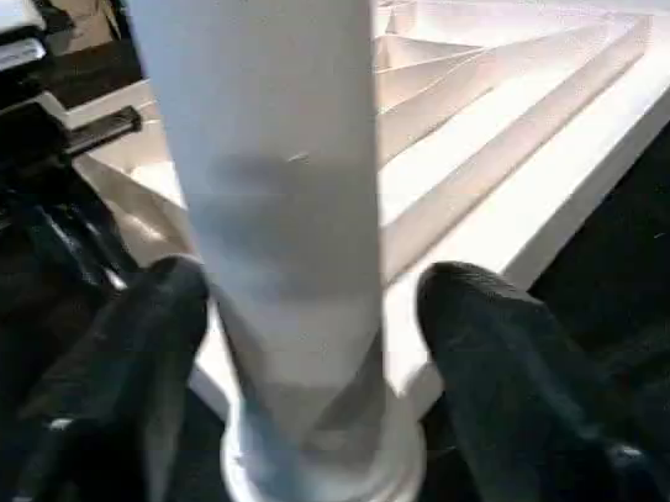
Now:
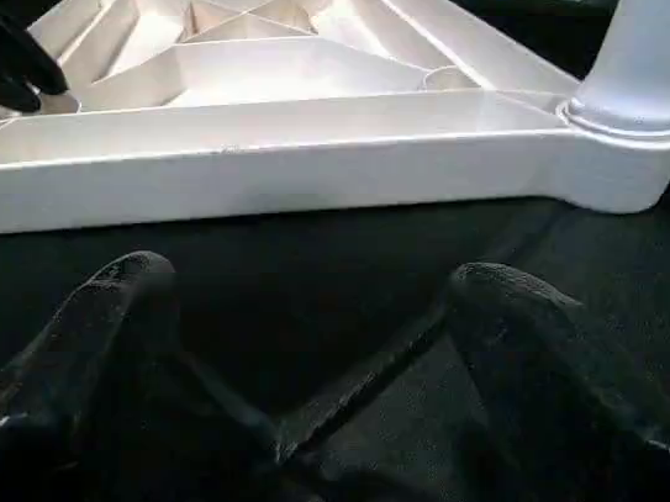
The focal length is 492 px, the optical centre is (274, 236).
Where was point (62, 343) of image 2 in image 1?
on the gripper
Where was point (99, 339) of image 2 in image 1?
on the gripper
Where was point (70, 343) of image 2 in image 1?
on the gripper
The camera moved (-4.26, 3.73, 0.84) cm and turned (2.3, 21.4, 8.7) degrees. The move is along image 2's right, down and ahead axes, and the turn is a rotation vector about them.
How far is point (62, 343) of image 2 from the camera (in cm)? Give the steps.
Match in image 1: it moves with the camera, so can't triangulate
Depth ~ 7.0 cm
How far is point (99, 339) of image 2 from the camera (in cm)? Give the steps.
Match in image 1: it moves with the camera, so can't triangulate
Depth ~ 7.1 cm
